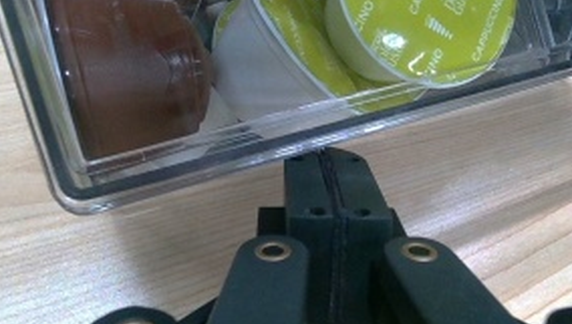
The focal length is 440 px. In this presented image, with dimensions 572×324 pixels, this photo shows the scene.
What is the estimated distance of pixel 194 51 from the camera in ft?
0.338

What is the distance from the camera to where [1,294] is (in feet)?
0.455

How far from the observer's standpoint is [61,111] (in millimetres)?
81

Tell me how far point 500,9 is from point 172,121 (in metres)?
0.090

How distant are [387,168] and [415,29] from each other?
91 millimetres

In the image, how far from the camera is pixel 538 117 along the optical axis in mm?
225

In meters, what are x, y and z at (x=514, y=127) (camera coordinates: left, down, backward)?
(-0.115, -0.017, -0.218)

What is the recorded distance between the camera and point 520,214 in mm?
190

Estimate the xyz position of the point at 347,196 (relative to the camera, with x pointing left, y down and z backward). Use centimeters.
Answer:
(-1.4, 0.8, -9.6)

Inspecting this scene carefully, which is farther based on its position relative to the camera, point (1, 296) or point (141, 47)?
point (1, 296)

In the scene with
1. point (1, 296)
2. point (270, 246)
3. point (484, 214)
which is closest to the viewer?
point (270, 246)

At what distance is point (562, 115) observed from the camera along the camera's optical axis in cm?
22.9

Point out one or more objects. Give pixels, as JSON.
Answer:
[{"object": "clear drawer", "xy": [168, 155]}]

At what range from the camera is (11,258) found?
0.146m

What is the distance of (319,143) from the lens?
9.9 centimetres

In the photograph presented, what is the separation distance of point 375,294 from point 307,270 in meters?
0.019

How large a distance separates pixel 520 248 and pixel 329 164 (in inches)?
4.35

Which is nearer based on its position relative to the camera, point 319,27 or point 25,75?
point 25,75
